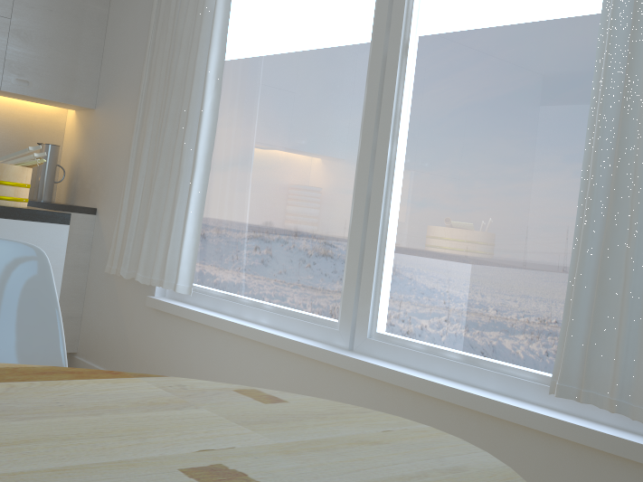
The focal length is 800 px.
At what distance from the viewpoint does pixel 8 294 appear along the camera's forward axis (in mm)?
1730

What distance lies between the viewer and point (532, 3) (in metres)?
2.72

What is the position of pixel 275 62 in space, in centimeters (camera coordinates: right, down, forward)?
(-22, -84, 371)

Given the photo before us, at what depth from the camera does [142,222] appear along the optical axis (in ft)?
13.5

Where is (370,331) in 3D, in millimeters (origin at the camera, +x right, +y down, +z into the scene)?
(185, 343, 3134)

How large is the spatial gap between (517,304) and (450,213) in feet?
1.35

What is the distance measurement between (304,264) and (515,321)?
1050 mm

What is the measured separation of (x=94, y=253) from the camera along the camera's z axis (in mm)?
4641

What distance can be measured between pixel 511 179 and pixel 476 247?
0.27 meters

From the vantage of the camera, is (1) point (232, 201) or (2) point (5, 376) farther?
(1) point (232, 201)

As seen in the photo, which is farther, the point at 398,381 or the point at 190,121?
the point at 190,121

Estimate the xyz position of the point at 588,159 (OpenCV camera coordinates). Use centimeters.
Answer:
(79, -24, 242)

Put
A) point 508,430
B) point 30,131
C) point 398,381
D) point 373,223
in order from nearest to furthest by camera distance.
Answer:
1. point 508,430
2. point 398,381
3. point 373,223
4. point 30,131

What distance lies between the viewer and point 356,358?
3012mm

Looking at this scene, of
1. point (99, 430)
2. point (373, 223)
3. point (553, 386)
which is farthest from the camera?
point (373, 223)

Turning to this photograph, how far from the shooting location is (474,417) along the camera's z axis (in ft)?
8.80

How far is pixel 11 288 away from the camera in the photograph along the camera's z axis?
1.73 meters

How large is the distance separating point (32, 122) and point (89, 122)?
402 mm

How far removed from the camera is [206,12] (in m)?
3.87

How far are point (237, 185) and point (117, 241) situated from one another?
866 mm

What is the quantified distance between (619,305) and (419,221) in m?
0.93

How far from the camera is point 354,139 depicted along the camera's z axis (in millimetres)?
3293

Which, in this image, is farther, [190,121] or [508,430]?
[190,121]
